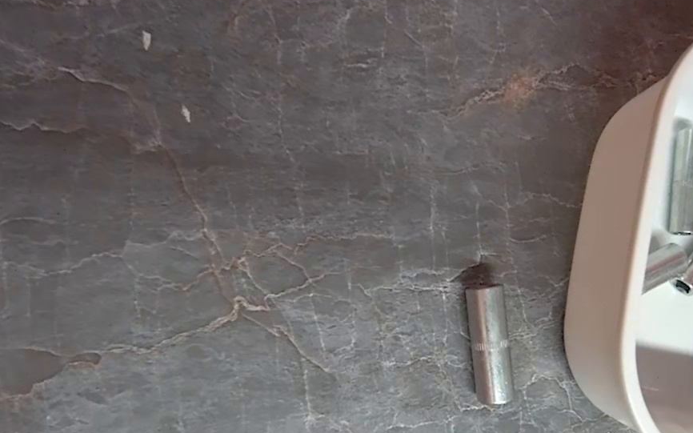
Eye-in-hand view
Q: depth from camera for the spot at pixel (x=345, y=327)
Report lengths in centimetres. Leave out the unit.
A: 22.6
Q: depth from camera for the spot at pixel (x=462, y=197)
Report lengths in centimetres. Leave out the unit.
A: 23.9
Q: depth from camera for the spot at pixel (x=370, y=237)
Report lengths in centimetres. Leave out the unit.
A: 23.2
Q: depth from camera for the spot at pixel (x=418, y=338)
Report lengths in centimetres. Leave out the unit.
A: 22.9
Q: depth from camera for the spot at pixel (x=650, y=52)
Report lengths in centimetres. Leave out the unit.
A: 25.9
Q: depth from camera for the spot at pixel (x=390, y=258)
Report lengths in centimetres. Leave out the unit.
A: 23.2
